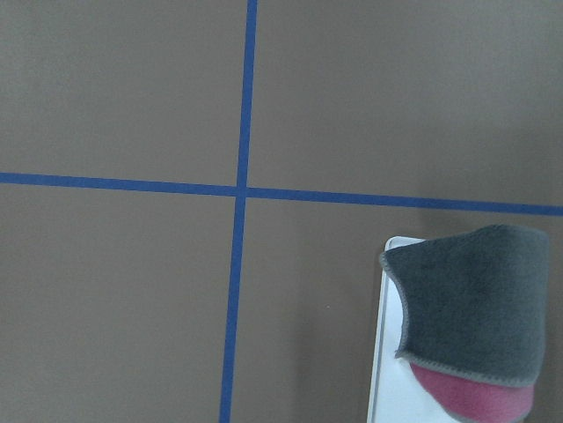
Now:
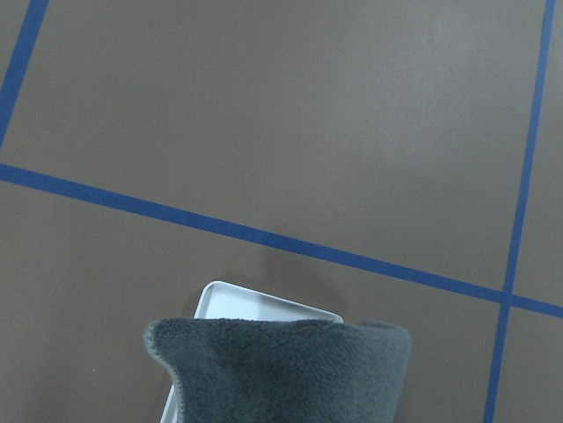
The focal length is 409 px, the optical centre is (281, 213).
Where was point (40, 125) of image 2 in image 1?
[266, 159]
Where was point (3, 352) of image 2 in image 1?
[275, 300]
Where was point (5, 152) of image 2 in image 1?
[250, 179]
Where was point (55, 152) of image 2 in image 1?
[277, 174]
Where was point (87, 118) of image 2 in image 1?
[290, 148]
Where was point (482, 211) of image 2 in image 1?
out of view
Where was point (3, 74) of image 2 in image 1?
[238, 133]
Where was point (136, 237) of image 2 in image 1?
[335, 217]
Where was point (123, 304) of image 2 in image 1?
[337, 261]
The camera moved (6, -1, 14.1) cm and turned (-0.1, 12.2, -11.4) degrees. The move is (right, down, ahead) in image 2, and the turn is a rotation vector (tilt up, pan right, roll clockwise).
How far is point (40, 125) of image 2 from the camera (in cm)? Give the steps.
Match in image 1: (266, 159)
Lens distortion: small
With the camera's turn undone = (266, 159) rotated by (0.1, -12.2, 11.4) degrees = (189, 146)
Parallax in x = 189 − 40 = 149 px
Pixels from centre = 189 − 281 = -92 px
Depth = (focal length × move right − pixels from centre × move ahead) / parallax = (409 × 6 − (-92) × 14.1) / 149 = (2454 − (-1297.2)) / 149 = 3751.2 / 149 = 25.2 cm
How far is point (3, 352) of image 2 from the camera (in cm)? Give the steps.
Match in image 1: (275, 300)
Lens distortion: small
With the camera's turn undone = (275, 300) rotated by (0.1, -12.2, 11.4) degrees = (169, 290)
Parallax in x = 169 − 3 = 166 px
Pixels from centre = 169 − 281 = -112 px
Depth = (focal length × move right − pixels from centre × move ahead) / parallax = (409 × 6 − (-112) × 14.1) / 166 = (2454 − (-1579.2)) / 166 = 4033.2 / 166 = 24.3 cm
